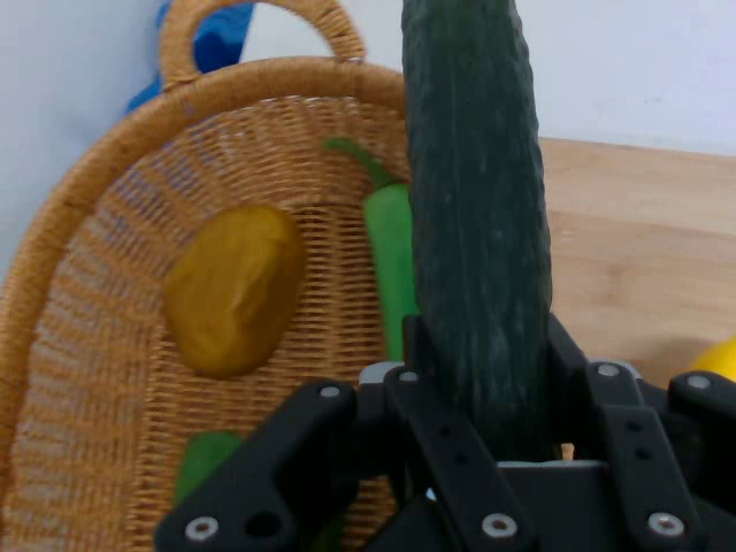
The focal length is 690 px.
- Find a cucumber. Give the pixel, then the depth in millimetres. Don't guess: give absent if it isn't shown.
= <478, 220>, 158 millimetres
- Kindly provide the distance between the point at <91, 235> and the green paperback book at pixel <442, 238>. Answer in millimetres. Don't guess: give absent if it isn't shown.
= absent
- Range to the brown potato? Answer in millimetres. Don't guess: give absent if it isn't shown.
= 354
- What depth would a depth sensor at the camera report for the point at <236, 366>? Answer in millimetres.
= 359
